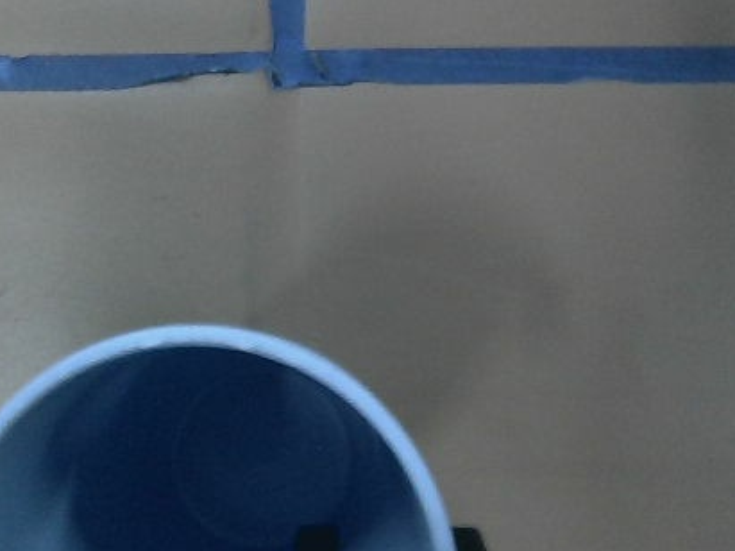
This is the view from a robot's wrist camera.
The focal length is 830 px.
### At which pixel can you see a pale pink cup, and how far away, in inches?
I can't find the pale pink cup in this picture.

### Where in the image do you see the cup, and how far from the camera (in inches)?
<115, 537>, 6.9 in

